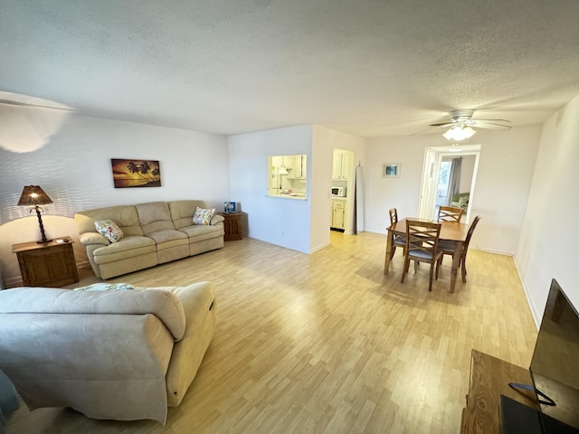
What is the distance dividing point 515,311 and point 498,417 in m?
2.31

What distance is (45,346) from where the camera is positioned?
1172 mm

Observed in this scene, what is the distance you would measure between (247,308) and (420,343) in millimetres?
1787

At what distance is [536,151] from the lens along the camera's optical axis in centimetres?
385

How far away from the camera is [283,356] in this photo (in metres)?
1.95

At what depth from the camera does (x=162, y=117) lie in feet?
11.7

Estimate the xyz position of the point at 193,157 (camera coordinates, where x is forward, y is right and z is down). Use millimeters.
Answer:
(4914, -2096, -1289)

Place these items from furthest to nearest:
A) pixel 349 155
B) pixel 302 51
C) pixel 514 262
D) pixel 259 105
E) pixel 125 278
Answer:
pixel 349 155 → pixel 514 262 → pixel 125 278 → pixel 259 105 → pixel 302 51

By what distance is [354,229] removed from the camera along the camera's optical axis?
5.84m

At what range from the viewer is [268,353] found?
197cm

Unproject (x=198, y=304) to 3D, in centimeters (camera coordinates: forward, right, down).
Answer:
(174, -70, 67)

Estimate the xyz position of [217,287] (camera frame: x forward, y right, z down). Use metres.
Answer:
(3.08, -0.98, 0.97)

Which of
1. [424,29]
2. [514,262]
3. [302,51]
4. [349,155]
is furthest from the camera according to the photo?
[349,155]

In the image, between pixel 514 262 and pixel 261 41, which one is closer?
pixel 261 41

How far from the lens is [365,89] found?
223 centimetres

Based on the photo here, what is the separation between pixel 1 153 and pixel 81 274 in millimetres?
1883

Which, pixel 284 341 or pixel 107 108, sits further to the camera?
pixel 107 108

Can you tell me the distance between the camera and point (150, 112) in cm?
329

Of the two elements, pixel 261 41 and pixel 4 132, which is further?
pixel 4 132

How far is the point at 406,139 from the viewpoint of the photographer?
5.16 meters

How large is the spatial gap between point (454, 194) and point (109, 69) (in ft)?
33.6

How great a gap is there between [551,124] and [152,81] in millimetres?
5055

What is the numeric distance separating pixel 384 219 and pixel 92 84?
578 centimetres
